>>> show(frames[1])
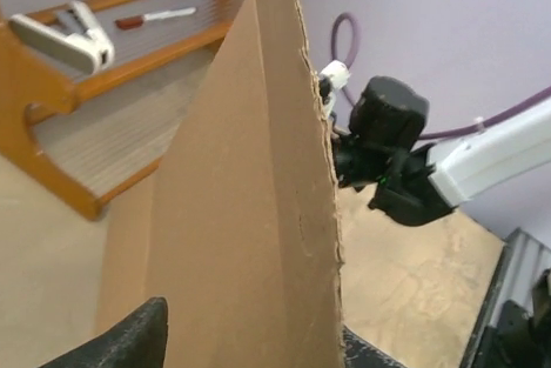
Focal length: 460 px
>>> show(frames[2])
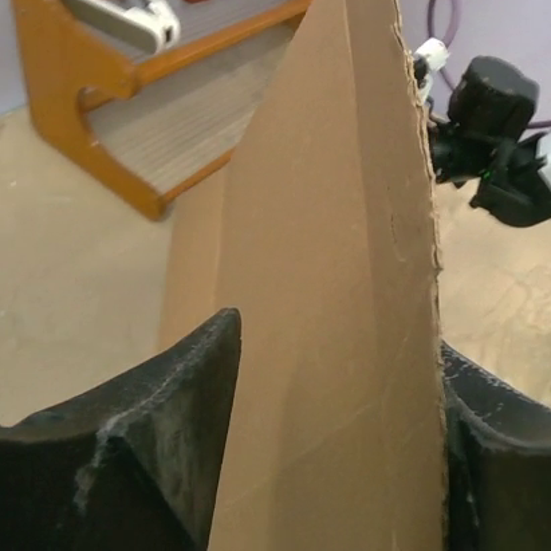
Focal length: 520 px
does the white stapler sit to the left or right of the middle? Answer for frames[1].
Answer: left
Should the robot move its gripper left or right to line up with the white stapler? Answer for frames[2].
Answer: left
